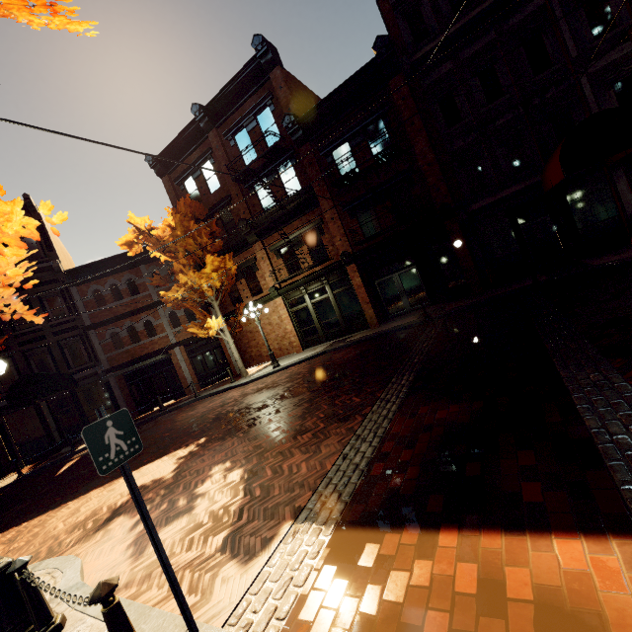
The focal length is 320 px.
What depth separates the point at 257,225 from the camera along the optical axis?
18156 millimetres

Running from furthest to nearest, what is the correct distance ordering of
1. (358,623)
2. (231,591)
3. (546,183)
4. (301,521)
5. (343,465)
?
(546,183)
(343,465)
(301,521)
(231,591)
(358,623)

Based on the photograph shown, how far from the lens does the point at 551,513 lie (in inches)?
103

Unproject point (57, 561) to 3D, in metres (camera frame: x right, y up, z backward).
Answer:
(-4.18, -3.97, -5.11)

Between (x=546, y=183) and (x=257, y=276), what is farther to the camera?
(x=257, y=276)

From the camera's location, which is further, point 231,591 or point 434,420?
point 434,420

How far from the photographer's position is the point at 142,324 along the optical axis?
19781mm

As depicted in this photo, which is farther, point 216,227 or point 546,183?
point 216,227

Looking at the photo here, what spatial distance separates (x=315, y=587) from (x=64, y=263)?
25453mm

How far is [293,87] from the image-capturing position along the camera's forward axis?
16781mm

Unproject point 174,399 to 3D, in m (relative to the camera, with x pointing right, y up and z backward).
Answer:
(-8.98, -5.29, -20.03)

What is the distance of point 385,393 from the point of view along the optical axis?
6855 millimetres

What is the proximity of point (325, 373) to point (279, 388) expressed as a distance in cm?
190

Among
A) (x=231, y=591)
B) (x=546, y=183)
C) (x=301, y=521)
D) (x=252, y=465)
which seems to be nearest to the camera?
(x=231, y=591)

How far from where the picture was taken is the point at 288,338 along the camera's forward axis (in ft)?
63.2

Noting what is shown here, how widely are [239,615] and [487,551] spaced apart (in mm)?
2222

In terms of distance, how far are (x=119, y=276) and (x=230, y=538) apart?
19947mm

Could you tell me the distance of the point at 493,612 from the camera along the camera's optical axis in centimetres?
208

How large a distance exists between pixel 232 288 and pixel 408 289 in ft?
36.9

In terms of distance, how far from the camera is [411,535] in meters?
2.94

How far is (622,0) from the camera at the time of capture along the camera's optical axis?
34.6 ft

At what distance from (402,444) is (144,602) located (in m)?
3.54

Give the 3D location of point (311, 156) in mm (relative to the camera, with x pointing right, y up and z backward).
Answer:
(-225, 8063, -15977)
